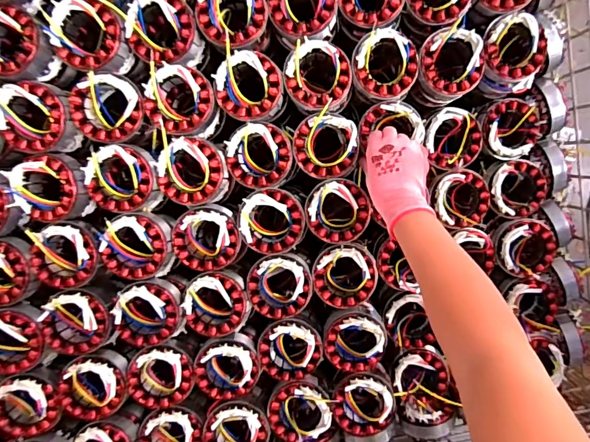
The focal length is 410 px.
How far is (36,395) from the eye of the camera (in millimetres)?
581

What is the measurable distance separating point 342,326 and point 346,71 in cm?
33.4

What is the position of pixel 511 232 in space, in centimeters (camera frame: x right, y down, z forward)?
(31.5, 1.7, 56.9)

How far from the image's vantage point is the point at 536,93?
0.560 m

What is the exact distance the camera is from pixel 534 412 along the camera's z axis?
26.8 centimetres

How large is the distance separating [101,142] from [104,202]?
2.98 inches

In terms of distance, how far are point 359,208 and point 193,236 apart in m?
0.232

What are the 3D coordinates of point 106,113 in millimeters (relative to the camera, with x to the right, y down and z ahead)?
(-247, -144, 575)

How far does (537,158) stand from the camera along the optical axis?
22.89 inches

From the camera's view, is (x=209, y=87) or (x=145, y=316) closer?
(x=209, y=87)

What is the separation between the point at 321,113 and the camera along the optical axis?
0.523m

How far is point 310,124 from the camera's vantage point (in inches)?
21.14

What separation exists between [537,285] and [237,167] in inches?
18.53

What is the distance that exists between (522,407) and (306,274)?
0.319 m

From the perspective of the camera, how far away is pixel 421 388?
0.611m

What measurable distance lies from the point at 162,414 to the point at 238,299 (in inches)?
7.33

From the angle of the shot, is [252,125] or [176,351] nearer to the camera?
[252,125]

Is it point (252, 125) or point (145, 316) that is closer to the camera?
point (252, 125)

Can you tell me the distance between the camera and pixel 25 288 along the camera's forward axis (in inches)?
22.48

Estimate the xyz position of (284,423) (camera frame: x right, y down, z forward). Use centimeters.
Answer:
(-1.2, 28.2, 58.6)

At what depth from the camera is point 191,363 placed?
58.1cm
